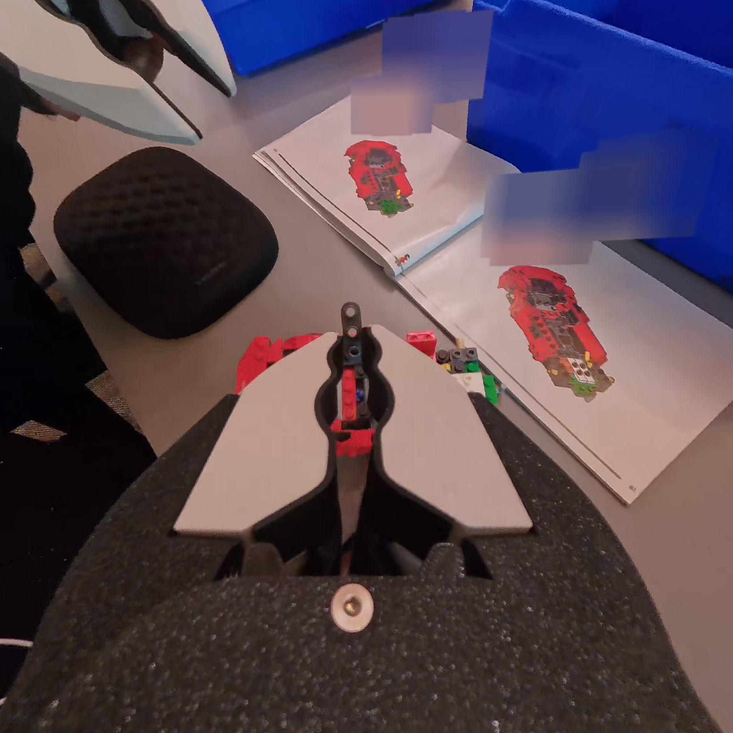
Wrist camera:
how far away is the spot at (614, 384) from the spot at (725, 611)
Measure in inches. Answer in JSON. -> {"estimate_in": 4.4}
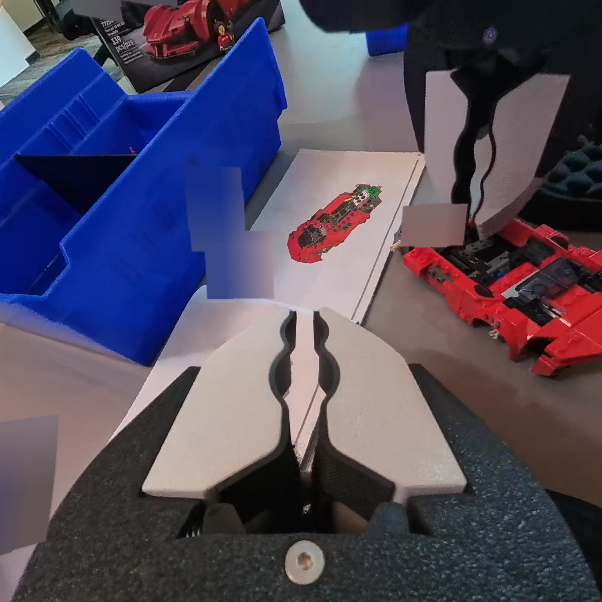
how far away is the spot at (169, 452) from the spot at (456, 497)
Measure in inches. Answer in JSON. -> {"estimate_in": 2.3}
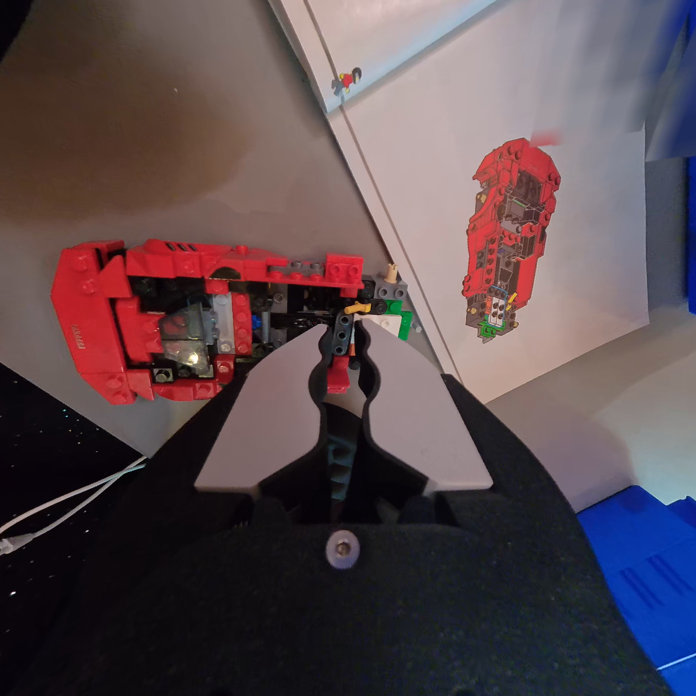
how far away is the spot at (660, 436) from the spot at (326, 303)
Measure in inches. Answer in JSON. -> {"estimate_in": 12.3}
